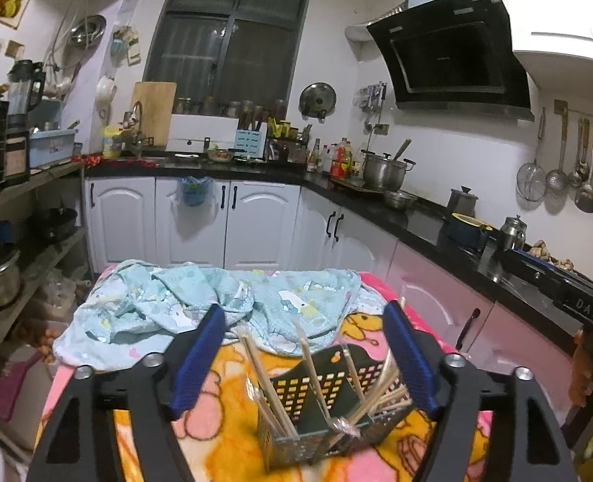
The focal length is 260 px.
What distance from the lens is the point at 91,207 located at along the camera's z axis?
108.9cm

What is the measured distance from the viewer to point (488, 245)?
0.765m

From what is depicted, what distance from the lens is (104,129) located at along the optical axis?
132.5 centimetres

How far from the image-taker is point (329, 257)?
1217 mm

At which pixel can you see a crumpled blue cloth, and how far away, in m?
(173, 301), 0.478 m

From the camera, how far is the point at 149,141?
4.955 feet

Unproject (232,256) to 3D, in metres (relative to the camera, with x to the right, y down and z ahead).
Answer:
(-0.379, 0.093, 1.533)

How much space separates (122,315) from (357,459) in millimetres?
466

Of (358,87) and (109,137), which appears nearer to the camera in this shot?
(109,137)

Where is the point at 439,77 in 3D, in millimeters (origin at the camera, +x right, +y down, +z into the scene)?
(713, -826, 986)

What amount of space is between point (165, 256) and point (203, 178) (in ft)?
1.657

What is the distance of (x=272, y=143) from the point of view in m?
1.813

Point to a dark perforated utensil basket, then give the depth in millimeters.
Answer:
(322, 399), 251 millimeters

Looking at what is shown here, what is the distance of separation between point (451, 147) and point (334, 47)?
134.3 centimetres

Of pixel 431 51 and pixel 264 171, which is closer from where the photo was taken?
pixel 431 51

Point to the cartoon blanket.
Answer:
(232, 458)

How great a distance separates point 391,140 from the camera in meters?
1.564

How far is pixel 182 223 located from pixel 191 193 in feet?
0.653

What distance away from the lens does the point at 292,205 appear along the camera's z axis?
152.1 centimetres

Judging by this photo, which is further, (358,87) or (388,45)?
(358,87)
